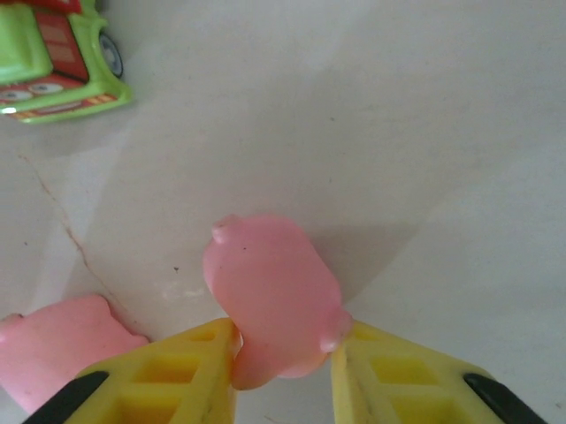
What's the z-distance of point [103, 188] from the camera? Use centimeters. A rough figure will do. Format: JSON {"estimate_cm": 10}
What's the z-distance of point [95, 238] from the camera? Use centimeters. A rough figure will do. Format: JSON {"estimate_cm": 10}
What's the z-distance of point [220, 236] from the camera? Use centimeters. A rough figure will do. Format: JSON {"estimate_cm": 9}
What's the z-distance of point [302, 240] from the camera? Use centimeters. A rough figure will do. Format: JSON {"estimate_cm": 9}
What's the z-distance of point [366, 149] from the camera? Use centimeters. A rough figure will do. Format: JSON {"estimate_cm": 9}
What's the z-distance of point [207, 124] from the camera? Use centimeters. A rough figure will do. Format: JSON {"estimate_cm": 9}
